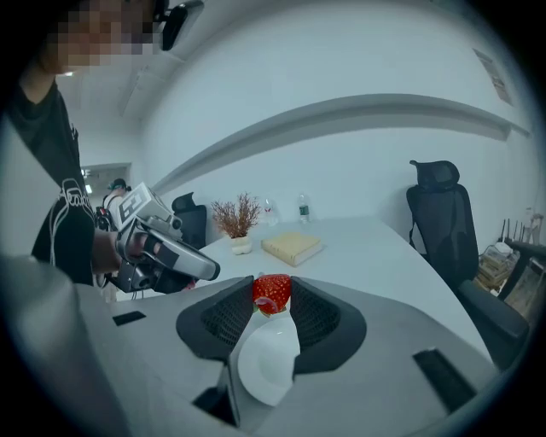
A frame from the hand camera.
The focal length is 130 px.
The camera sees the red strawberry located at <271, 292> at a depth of 98 mm.
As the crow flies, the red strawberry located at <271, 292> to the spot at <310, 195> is 828 mm.
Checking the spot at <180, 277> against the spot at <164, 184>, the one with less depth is the spot at <180, 277>.
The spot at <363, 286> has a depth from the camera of 249 mm.
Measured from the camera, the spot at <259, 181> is 975 mm away.
